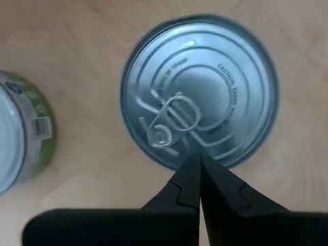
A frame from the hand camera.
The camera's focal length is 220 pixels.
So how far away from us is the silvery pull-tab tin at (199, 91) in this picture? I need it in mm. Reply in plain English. In camera coordinates, the silvery pull-tab tin at (199, 91) has a depth of 141 mm.
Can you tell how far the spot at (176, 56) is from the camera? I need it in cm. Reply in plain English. The estimated depth of the spot at (176, 56) from the camera is 13.9 cm.
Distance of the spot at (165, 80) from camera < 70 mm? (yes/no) No.
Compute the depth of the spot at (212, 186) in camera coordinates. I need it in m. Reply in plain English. Looking through the camera, the spot at (212, 186) is about 0.079 m away.
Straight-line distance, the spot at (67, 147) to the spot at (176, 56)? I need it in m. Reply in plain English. distance from the spot at (67, 147) to the spot at (176, 56) is roughly 0.099 m
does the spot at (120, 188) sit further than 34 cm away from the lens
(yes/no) No.
